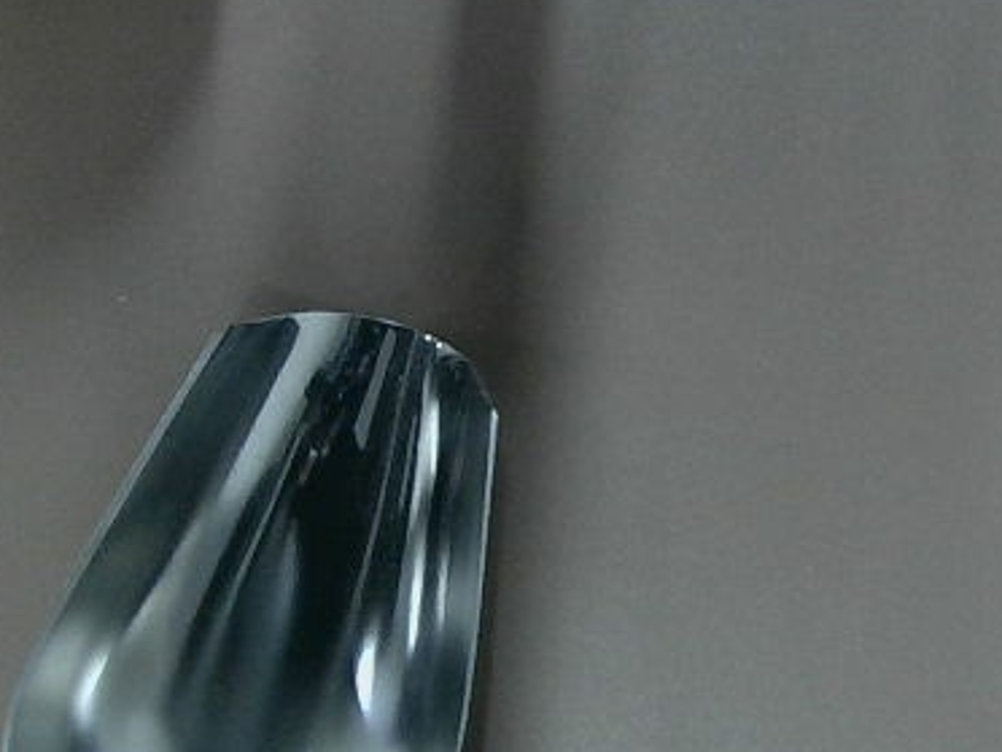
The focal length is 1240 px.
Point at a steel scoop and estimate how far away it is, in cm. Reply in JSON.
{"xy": [251, 683], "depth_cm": 28.7}
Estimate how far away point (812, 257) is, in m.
0.316
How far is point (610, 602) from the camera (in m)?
0.313
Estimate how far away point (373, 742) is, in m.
0.290
